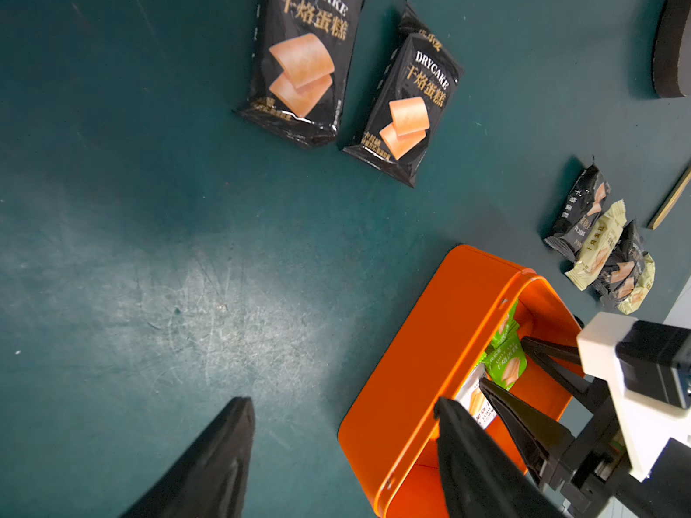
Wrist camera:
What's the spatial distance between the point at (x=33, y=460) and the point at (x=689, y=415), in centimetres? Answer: 32.4 centimetres
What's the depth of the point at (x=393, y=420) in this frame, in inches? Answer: 7.8 inches
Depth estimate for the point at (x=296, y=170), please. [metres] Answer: 0.151 metres
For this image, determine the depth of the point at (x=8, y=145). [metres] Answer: 0.101 metres
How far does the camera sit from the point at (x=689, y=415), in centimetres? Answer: 15.7 centimetres
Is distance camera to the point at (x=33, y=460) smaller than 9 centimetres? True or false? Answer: false
